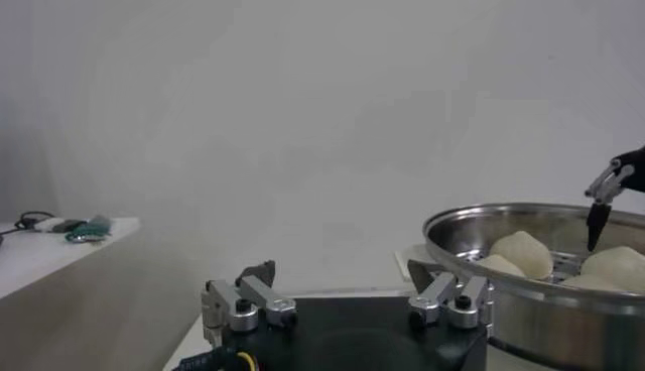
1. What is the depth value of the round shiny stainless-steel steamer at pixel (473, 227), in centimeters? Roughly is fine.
50 cm
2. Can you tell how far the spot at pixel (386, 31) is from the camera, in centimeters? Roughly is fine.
62 cm
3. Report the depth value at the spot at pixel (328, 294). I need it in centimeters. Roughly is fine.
71 cm
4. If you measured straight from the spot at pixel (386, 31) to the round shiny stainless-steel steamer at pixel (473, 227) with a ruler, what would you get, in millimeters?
389 mm
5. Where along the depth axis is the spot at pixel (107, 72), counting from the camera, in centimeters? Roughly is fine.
64 cm
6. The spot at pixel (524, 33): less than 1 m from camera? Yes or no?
yes
